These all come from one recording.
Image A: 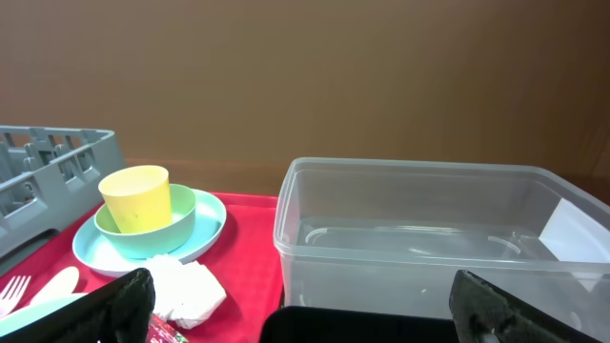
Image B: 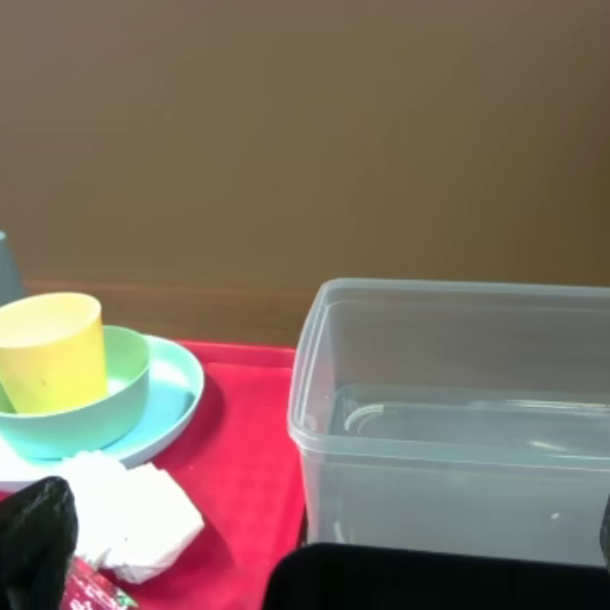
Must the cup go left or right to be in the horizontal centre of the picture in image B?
right
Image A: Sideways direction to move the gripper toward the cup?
left
